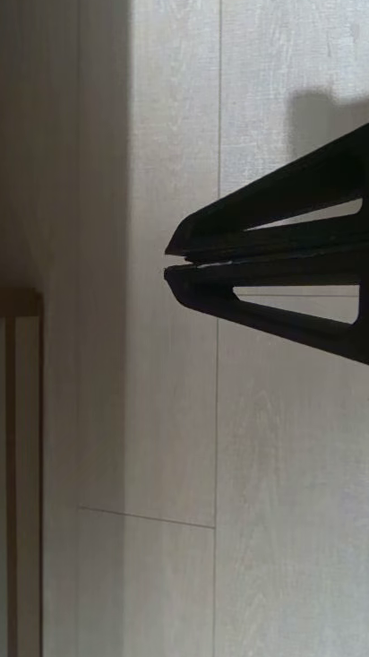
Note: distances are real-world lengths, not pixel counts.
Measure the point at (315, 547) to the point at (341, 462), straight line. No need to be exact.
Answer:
Approximately 106 millimetres
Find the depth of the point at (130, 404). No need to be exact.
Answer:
Approximately 757 millimetres
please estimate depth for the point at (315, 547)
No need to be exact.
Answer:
Approximately 676 millimetres
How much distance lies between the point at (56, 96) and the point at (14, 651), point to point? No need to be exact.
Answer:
Approximately 725 millimetres
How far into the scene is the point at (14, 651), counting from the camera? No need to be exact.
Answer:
Approximately 763 millimetres
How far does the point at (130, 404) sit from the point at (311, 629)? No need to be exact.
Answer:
Approximately 345 millimetres
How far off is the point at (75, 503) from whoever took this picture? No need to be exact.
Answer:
Approximately 794 millimetres
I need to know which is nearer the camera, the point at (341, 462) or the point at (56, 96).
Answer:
The point at (341, 462)
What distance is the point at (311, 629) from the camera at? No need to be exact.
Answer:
Approximately 683 millimetres
